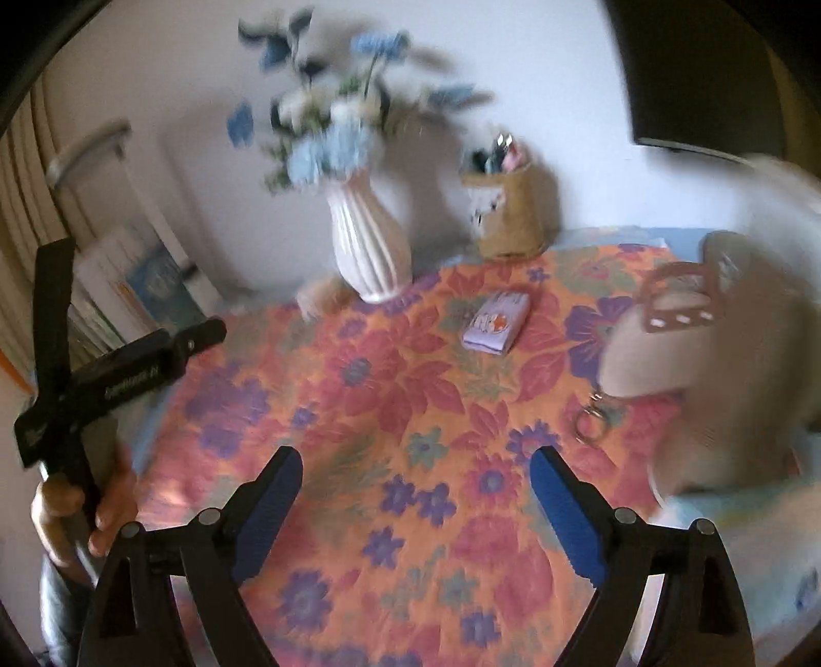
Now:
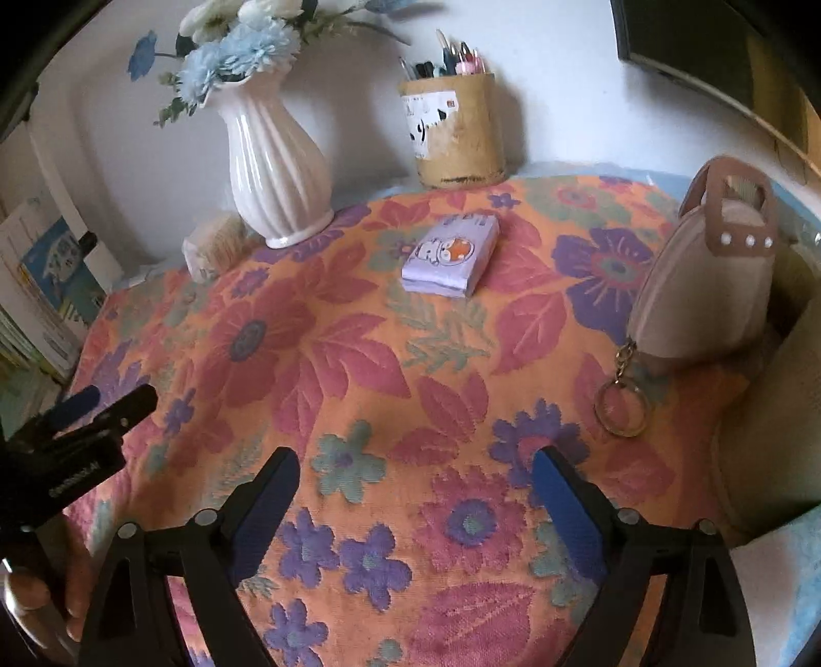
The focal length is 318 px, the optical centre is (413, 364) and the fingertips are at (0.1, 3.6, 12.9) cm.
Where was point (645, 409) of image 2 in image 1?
[604, 427]
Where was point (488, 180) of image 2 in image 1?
[529, 255]
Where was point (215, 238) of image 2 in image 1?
[323, 292]
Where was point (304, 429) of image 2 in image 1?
[400, 430]
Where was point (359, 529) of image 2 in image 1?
[430, 485]
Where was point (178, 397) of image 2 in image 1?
[301, 406]
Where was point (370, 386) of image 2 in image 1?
[441, 407]
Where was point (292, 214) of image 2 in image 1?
[383, 278]
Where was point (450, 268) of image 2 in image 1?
[493, 335]
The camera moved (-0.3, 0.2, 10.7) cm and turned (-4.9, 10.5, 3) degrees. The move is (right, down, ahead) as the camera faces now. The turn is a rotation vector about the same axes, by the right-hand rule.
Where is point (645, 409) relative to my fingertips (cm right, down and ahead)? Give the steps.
In image 1: (604, 427)
Lens distortion: significant, but it mostly cancels in the depth
Without the rotation = (604, 427) rotated by (4.9, -10.5, -3) degrees = (532, 387)
Parallax in x = 532 - 645 = -113 px
Pixels from centre = 532 - 413 = 119 px
Depth = (focal length × move right - pixels from centre × move ahead) / parallax = (318 × (-0.3) - 119 × 10.7) / (-113) = (-95.4 - 1273.3) / (-113) = -1368.7 / (-113) = 12.1 cm
Right of the camera ≈ 11.1 cm
Down from the camera ≈ 2.2 cm
From the fingertips = (right, down, depth) - fingertips = (11.1, 2.2, 12.1) - (0.1, 3.6, 12.9) = (11.0, -1.4, -0.8) cm
Would closing now pinch that exact spot? no
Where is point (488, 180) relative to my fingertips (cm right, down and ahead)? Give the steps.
In image 1: (529, 255)
Lens distortion: too large to triangulate
Depth ≈ 26.1 cm
Right of the camera ≈ 7.2 cm
Down from the camera ≈ -17.6 cm
From the fingertips = (right, down, depth) - fingertips = (7.2, -17.6, 26.1) - (0.1, 3.6, 12.9) = (7.1, -21.2, 13.2) cm
Would closing now pinch that exact spot? no
